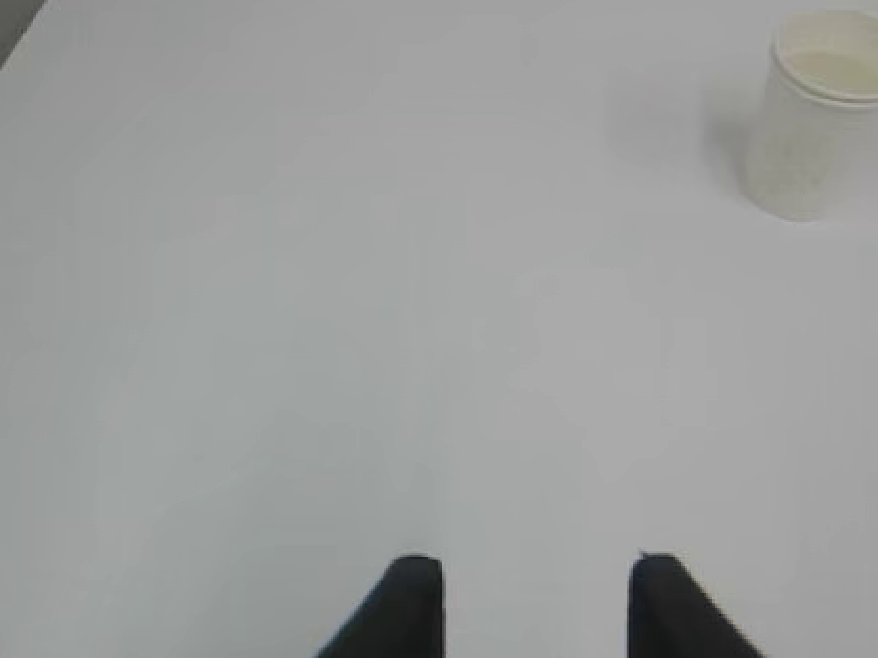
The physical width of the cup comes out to 58 mm.
